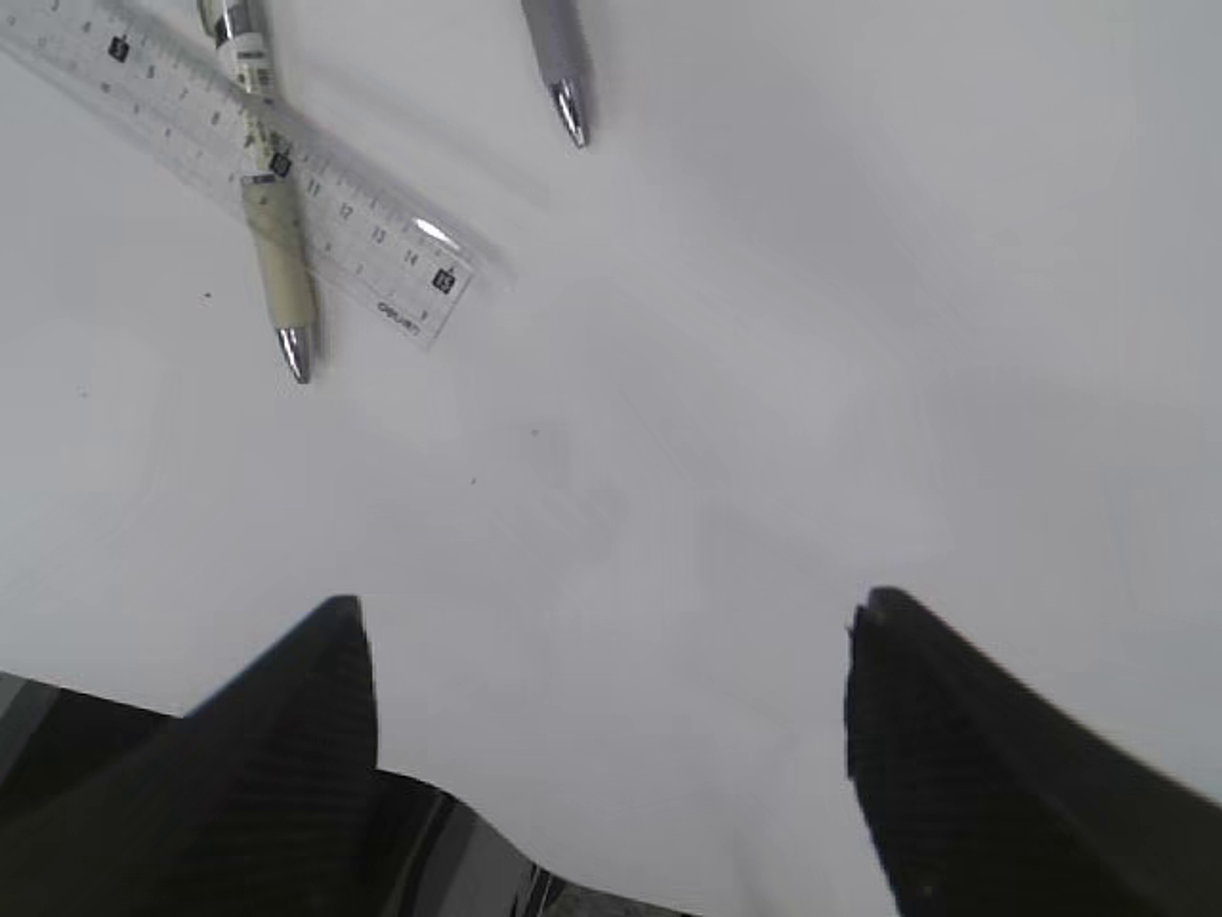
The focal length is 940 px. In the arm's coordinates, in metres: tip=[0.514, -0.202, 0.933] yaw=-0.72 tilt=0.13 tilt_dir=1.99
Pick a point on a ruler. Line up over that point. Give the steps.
Ruler: at (287, 182)
Spot straight below the gripper: (657, 327)
Error right in the image ~ -0.095 m
Error up in the image ~ 0.037 m
Image right, in the arm's axes = (cos(yaw), sin(yaw)) = (cos(-0.72), sin(-0.72)) = (0.752, -0.659)
Image up, in the arm's axes = (-sin(yaw), cos(yaw)) = (0.659, 0.752)
Move = error right * image right + error up * image up = -0.095 * (0.752, -0.659) + 0.037 * (0.659, 0.752) = (-0.047, 0.090) m
New position = tip + move = (0.514, -0.202) + (-0.047, 0.090) = (0.467, -0.112) m
Distance to move = sqrt((-0.047)**2 + 0.090**2) = 0.102 m
Already lined up (within 0.02 m)? 0.102 >= 0.02, so no
